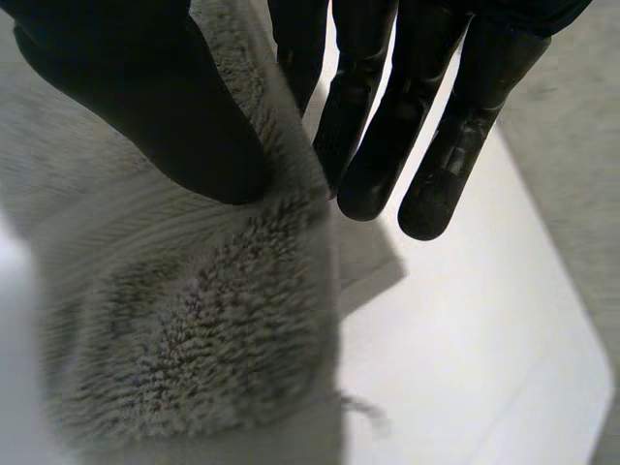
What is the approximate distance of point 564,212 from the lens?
57.0cm

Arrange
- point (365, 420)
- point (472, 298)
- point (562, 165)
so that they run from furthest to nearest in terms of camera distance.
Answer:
point (562, 165) → point (472, 298) → point (365, 420)

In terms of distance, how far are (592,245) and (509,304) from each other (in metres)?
0.221

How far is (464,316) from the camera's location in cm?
38.0

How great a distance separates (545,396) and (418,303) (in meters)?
0.237

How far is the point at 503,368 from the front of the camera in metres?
0.397

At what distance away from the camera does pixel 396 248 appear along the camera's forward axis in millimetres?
347

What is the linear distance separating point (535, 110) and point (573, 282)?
0.268 metres

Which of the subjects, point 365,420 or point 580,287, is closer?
point 365,420

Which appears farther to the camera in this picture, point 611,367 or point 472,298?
point 611,367

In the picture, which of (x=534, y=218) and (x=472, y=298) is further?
(x=534, y=218)

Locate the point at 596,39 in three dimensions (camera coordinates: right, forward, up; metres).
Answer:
(0.383, 0.500, 0.251)

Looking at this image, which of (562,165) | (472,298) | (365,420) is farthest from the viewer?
(562,165)

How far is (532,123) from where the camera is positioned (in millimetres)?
574

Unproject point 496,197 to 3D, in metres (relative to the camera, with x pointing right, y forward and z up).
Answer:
(0.258, 0.517, 0.044)

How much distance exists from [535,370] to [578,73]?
40.3cm

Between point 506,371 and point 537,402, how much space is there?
6.9 centimetres

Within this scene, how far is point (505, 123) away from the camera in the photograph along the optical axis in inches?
23.64

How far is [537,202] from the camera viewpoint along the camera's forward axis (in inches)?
23.37

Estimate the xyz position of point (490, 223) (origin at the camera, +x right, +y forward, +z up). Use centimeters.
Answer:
(23.3, 48.1, 0.8)

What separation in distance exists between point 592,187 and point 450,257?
0.305 m

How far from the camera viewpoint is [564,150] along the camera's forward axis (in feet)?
1.812

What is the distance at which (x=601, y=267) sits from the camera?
552 mm
